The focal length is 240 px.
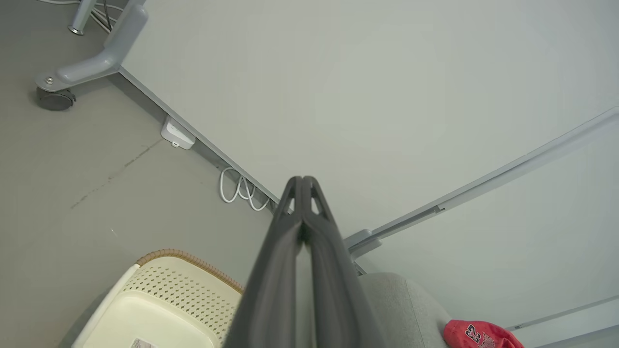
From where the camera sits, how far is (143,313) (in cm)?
42.1

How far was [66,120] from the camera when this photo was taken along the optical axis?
499 mm

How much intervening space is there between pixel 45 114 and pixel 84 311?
40.9cm

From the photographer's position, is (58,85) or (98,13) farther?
(98,13)

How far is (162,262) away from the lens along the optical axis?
15.24 inches

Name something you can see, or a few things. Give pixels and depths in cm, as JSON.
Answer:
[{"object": "clothing", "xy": [478, 334], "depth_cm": 52.3}, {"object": "basket", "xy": [169, 302], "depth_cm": 45.4}]

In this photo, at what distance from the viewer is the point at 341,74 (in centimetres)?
58.9

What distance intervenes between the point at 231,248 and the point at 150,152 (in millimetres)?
340

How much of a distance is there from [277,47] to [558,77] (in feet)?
2.311

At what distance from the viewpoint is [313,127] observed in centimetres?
67.0

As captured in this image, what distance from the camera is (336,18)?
0.522m

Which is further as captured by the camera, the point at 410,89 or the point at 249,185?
the point at 249,185

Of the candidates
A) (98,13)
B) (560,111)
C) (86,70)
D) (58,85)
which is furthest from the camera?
(98,13)

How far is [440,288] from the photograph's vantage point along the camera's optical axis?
1.098m

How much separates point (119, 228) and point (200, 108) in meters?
0.352

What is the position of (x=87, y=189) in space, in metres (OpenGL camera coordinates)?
(-0.447, -0.045, -0.465)

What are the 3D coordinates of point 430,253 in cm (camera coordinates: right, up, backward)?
(49.9, -35.5, -96.0)

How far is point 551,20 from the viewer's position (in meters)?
0.495
